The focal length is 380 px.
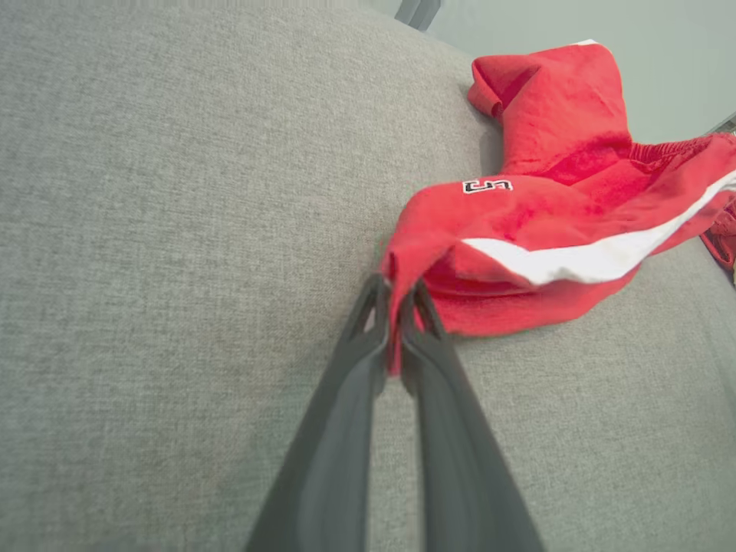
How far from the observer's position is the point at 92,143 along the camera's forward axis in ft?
0.437

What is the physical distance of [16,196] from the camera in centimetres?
11.5

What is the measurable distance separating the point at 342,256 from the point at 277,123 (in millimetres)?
74

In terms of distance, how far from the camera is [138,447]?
0.343 feet

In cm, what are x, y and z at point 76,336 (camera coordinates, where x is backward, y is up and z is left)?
(-10.8, -1.7, 8.3)

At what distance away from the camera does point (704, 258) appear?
0.349m

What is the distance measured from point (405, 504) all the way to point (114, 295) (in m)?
0.117

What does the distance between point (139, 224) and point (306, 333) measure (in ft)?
0.223

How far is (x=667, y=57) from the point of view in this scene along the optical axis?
0.780 m

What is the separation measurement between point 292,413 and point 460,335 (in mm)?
81

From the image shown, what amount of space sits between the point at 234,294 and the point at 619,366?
0.215 metres

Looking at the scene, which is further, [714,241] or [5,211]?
[714,241]

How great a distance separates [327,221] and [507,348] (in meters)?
0.104

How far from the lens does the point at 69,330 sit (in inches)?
4.23

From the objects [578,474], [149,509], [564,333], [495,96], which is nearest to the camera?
[149,509]

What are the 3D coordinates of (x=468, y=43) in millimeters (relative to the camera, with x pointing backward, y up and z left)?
(-708, 457, -197)

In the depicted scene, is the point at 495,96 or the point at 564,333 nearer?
the point at 564,333

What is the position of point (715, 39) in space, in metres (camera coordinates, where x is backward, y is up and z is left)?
(-0.748, 0.528, -0.775)

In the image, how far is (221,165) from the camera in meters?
0.152

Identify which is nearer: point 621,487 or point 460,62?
point 621,487

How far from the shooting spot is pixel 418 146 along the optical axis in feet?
0.716

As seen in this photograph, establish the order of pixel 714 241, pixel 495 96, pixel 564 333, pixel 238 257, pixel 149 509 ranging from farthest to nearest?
pixel 714 241 → pixel 495 96 → pixel 564 333 → pixel 238 257 → pixel 149 509

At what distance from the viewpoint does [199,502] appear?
0.106 m
